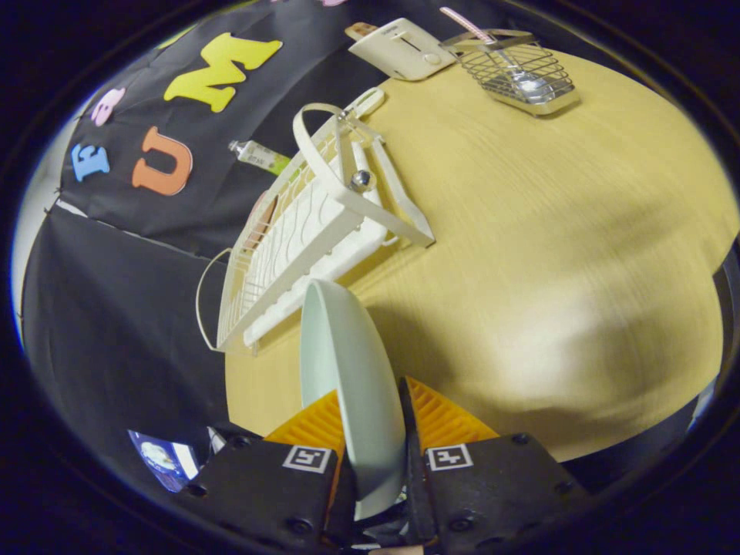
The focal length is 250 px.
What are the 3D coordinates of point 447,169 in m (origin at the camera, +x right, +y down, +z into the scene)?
(0.071, -0.117, 0.205)

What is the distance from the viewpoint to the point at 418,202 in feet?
0.710

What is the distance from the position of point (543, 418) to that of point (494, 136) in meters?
0.258

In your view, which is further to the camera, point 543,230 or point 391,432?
point 543,230

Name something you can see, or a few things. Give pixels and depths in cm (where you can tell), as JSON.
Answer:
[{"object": "spoon", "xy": [499, 54]}, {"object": "wire basket", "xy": [522, 73]}, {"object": "pale plate", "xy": [351, 370], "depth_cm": 9.2}, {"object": "white toaster", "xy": [402, 50]}, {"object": "white dish rack", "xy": [314, 231]}, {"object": "wooden table", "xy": [537, 254], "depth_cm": 12.2}]

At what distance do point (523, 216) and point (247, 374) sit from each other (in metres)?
0.563

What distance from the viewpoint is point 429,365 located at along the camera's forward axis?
14.9 cm

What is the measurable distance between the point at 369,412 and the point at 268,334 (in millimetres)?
369

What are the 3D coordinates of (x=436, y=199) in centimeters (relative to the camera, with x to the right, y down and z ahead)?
(5.7, -7.9, 20.1)

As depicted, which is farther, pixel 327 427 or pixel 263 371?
pixel 263 371

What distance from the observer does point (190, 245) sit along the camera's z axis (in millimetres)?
959

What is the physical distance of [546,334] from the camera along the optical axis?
10.3 cm

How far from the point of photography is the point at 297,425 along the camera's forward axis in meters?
0.084

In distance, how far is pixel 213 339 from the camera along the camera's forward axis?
3.003 ft

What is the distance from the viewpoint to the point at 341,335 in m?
0.105

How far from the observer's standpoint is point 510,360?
11.2 centimetres

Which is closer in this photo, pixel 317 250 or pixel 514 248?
pixel 514 248
